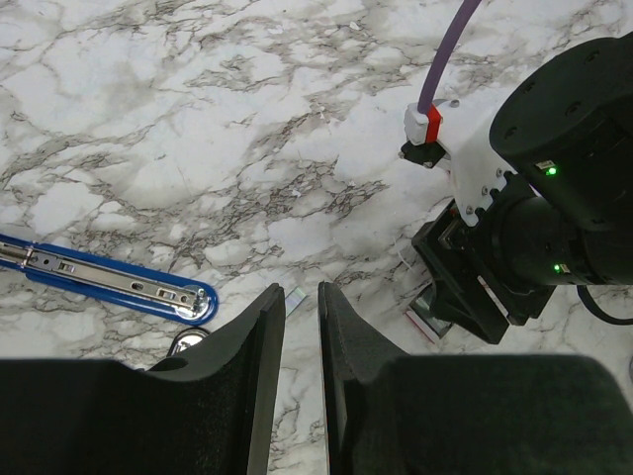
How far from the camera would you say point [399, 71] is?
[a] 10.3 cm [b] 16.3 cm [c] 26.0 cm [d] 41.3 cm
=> [d]
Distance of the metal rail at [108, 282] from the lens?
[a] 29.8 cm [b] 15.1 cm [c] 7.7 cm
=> [a]
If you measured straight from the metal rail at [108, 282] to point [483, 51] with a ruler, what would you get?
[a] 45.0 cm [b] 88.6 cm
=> [a]
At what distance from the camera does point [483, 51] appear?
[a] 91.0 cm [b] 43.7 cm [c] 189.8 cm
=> [b]
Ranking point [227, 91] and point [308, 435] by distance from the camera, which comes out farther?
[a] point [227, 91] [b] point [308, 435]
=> [a]
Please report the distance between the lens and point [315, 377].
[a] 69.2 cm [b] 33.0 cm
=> [b]
